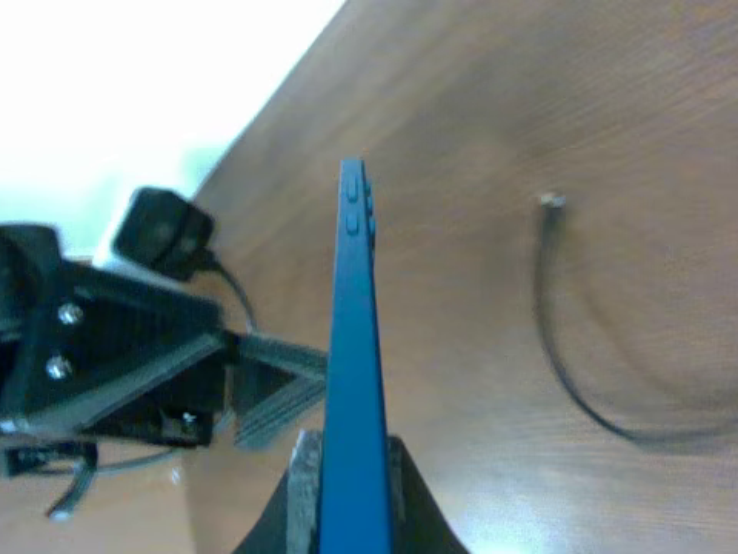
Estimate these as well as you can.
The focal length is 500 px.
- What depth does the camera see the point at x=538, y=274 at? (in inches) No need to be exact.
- 12 inches
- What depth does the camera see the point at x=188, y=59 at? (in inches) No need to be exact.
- 19 inches
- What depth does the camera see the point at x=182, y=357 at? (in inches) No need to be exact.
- 7 inches
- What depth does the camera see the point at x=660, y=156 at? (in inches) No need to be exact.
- 10 inches
